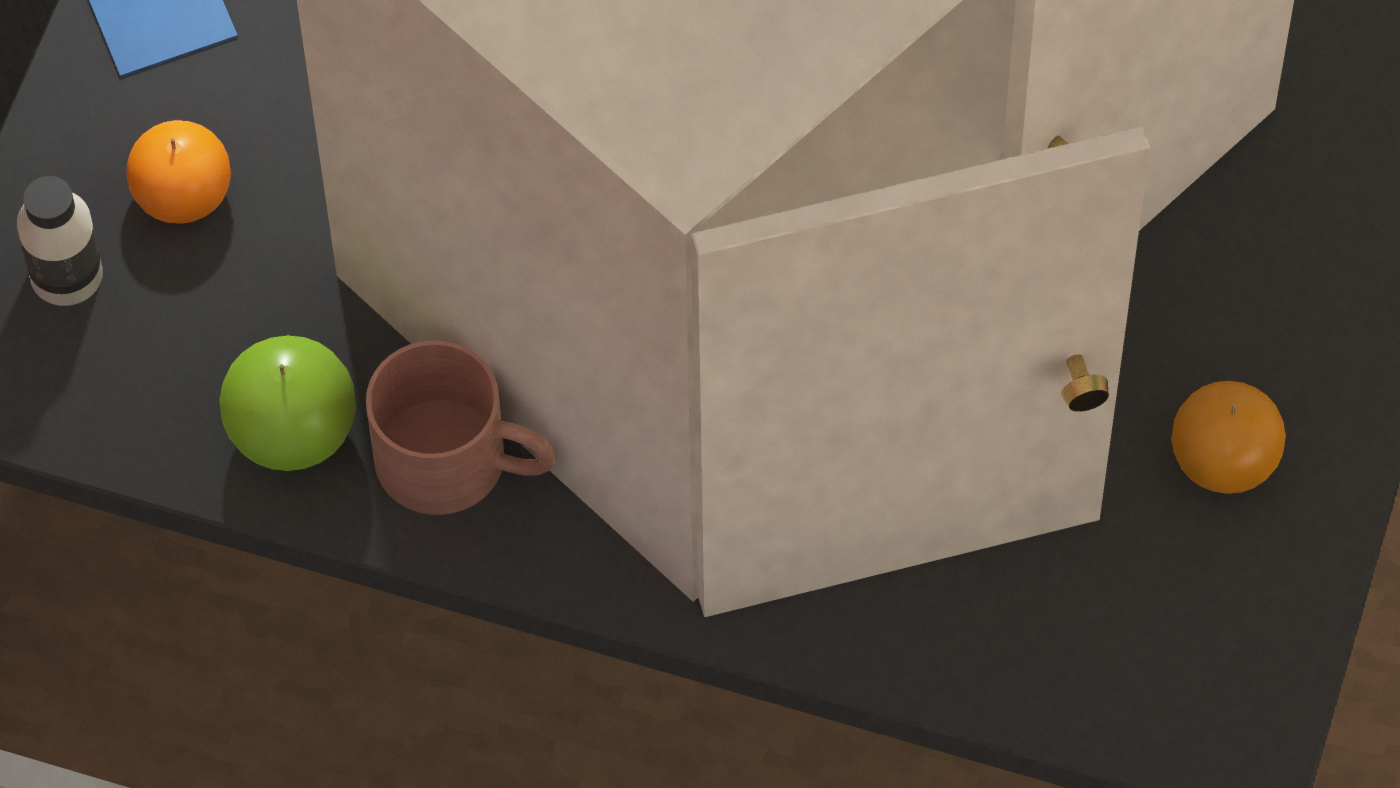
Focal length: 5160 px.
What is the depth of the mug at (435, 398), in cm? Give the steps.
Physical span ~ 10.4 cm
Edge pixels: (411, 344), (481, 498)
Span in pixels = sqrt((481 - 411)**2 + (498 - 344)**2) = 169 px
Depth = focal length * physical span / span in pixels = 5160 * 10.4 / 169 = 317.5 cm
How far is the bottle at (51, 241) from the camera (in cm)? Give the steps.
Physical span ~ 4.5 cm
Edge pixels: (22, 249), (93, 231)
Span in pixels = sqrt((93 - 22)**2 + (249 - 231)**2) = 73 px
Depth = focal length * physical span / span in pixels = 5160 * 4.5 / 73 = 318.1 cm
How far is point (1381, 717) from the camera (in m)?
3.761
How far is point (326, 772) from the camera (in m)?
3.748
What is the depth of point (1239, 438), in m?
3.106
